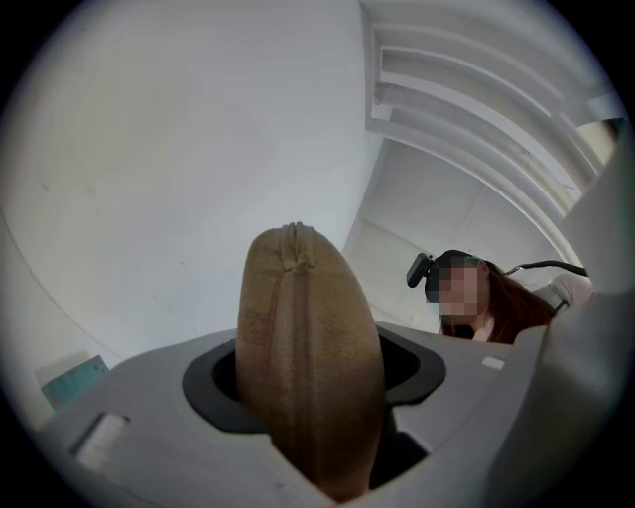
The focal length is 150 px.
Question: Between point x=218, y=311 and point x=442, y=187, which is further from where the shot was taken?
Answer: point x=442, y=187

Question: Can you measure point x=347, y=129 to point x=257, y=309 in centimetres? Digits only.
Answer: 86.5

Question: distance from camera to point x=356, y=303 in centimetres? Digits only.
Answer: 6.5

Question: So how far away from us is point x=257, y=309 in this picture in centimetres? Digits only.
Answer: 6.3

